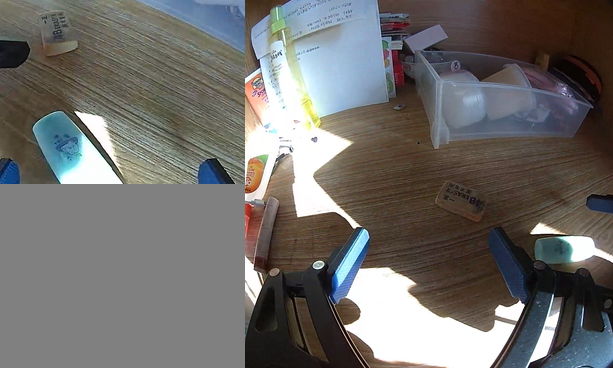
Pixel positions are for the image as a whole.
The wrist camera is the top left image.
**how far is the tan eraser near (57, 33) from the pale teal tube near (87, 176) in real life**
Approximately 0.105 meters.

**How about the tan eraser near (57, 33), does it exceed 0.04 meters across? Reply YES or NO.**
NO.

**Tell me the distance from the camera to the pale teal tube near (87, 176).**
Maybe 0.115 meters.

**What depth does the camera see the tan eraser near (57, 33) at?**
I'd estimate 0.176 meters.

